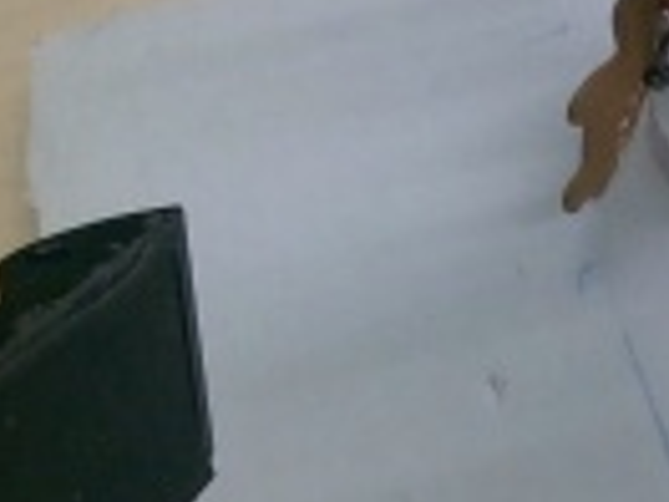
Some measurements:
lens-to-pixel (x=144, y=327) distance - 87 millimetres
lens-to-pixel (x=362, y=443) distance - 261 millimetres
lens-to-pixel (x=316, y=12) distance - 310 millimetres
